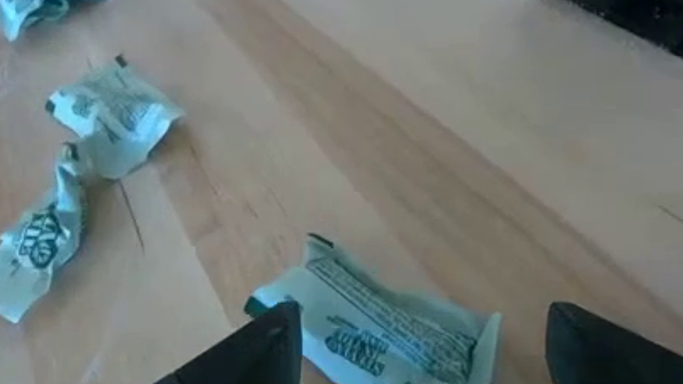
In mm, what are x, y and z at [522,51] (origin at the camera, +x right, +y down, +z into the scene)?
(55, -43, 168)

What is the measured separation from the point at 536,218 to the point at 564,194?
10 millimetres

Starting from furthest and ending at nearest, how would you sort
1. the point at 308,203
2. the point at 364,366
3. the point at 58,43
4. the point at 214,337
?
the point at 58,43 > the point at 308,203 > the point at 214,337 > the point at 364,366

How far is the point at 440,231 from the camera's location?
0.429 ft

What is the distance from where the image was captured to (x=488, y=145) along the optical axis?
146 mm

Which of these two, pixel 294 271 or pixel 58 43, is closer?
pixel 294 271

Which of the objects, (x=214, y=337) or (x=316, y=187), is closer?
(x=214, y=337)

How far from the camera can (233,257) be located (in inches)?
5.53

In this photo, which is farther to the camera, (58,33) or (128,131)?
(58,33)

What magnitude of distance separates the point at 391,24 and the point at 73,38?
136mm

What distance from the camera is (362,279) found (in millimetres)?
115

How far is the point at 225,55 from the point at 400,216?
103 mm

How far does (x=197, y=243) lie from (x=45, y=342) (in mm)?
43

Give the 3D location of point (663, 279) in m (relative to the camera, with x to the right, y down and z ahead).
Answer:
(0.067, 0.018, 0.110)

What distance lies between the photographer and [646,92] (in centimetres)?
14.5

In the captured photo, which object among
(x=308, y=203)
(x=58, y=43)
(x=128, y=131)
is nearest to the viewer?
(x=308, y=203)

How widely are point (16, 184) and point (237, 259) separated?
0.09 m

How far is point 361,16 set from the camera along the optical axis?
201mm

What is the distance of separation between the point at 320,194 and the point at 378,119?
0.03 m

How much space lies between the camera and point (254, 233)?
144mm

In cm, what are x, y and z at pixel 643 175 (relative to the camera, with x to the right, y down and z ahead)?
(7.3, -0.4, 12.8)

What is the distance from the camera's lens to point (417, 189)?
0.464ft

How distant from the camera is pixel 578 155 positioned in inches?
5.37
